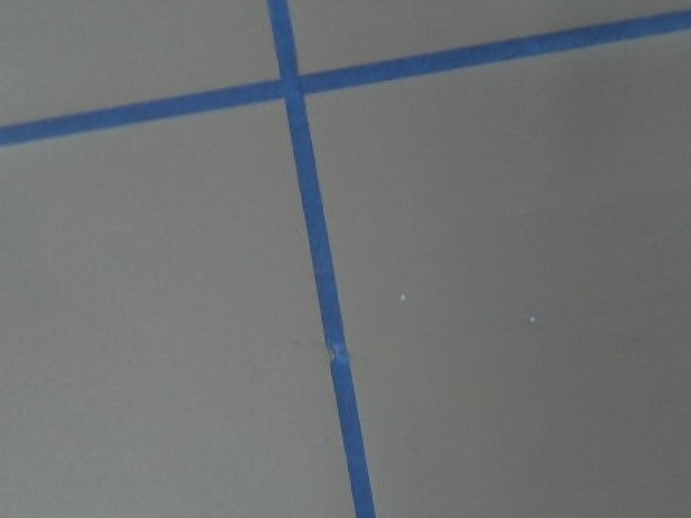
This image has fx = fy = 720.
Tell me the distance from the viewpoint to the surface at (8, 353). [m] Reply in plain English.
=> The depth of the surface at (8, 353) is 0.367 m.
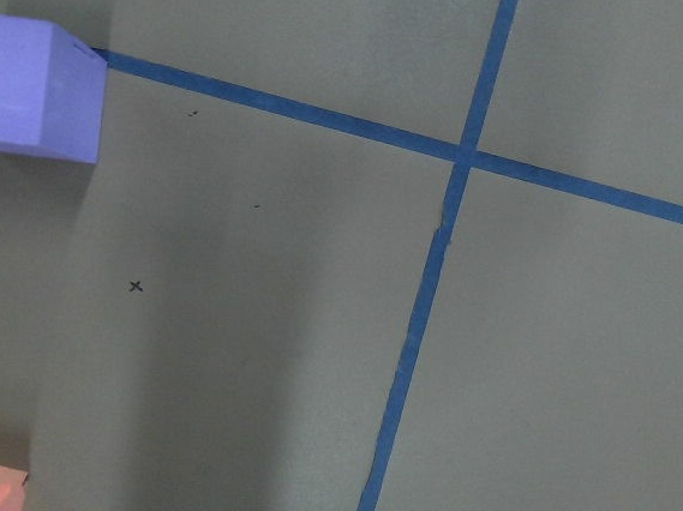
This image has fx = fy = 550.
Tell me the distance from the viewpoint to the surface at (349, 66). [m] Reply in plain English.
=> The depth of the surface at (349, 66) is 0.324 m.
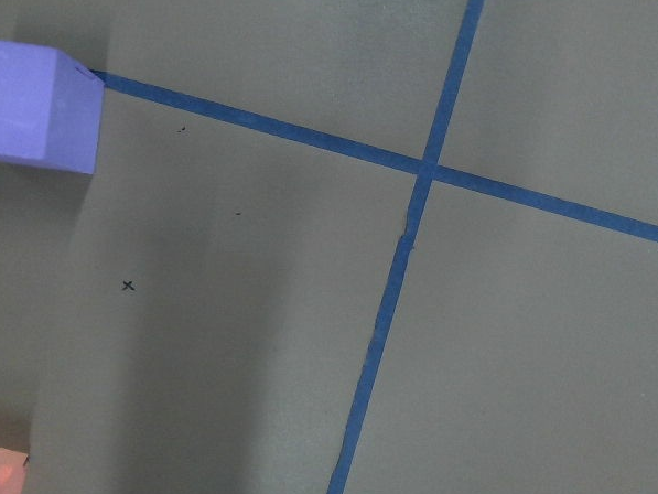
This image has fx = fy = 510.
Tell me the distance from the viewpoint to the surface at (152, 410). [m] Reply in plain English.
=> The depth of the surface at (152, 410) is 0.330 m.
